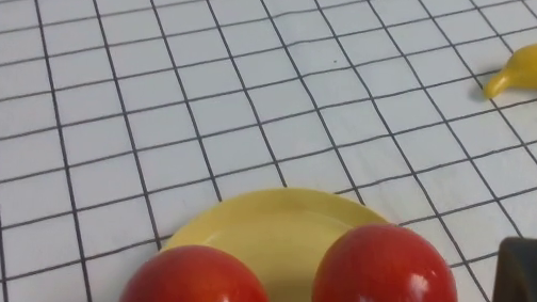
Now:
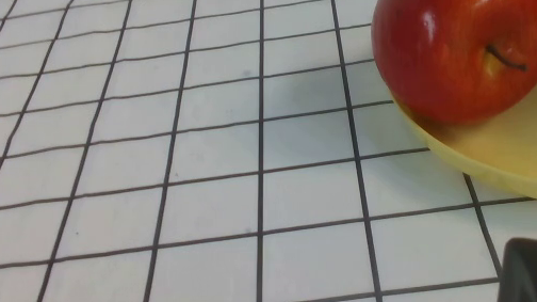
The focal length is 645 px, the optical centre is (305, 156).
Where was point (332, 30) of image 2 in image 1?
[78, 262]
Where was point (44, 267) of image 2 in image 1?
out of view
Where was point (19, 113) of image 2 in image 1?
out of view
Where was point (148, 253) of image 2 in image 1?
out of view
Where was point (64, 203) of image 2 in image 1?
out of view
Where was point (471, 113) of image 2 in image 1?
out of view
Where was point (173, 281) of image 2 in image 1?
out of view
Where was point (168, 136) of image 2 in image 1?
out of view
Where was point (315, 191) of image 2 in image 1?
out of view
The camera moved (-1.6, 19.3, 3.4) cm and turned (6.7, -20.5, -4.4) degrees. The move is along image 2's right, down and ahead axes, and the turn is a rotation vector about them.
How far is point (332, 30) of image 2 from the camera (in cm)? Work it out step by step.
Match in image 1: (78, 262)
Lens distortion: small
With the camera's turn undone = (78, 262) rotated by (-6.7, 20.5, 4.4) degrees = (305, 325)
Parallax in y = 325 - 30 = 295 px
Pixels from centre = 325 - 156 = 169 px
Depth = (focal length × move down - pixels from centre × move ahead) / parallax = (645 × 19.3 - 169 × 3.4) / 295 = (12448.5 - 574.6) / 295 = 11873.9 / 295 = 40.3 cm
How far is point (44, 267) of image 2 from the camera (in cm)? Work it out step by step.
Match in image 1: out of view, so can't triangulate
Depth by eye ≈ 29.4 cm
